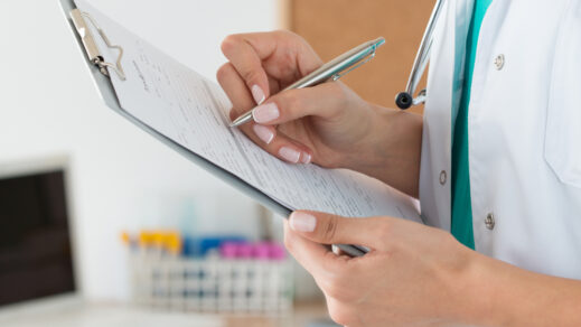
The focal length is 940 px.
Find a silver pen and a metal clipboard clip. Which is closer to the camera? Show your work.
Silver pen: pixel (328, 72), depth ≈ 76.7 cm
Metal clipboard clip: pixel (93, 46), depth ≈ 65.1 cm
Depths: 65.1 < 76.7
Closer: metal clipboard clip
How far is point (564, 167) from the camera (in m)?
0.700
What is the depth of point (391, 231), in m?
0.643
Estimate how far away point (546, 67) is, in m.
0.719
